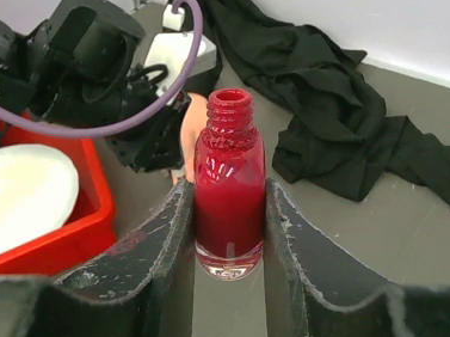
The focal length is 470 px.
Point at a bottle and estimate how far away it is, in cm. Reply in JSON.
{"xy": [229, 158], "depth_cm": 12.2}
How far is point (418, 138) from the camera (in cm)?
63.9
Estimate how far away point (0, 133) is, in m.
0.70
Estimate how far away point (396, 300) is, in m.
0.04
